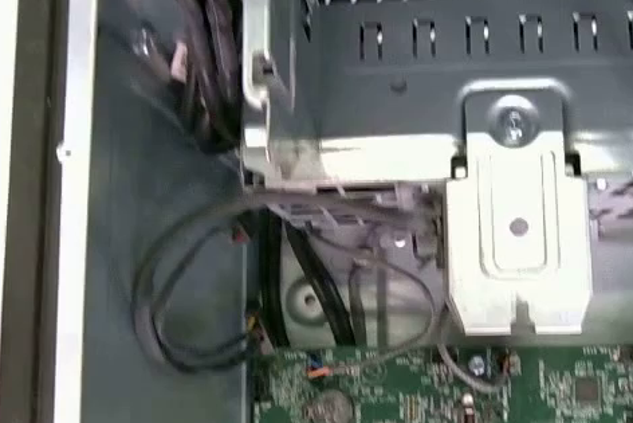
Prompt: To drop the metal bracket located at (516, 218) out of the shot soonest, which way should the camera pan, left or right?
Response: left

Prompt: After turning this image 90 degrees to the left, is the metal bracket in the bottom or top half?
Response: top

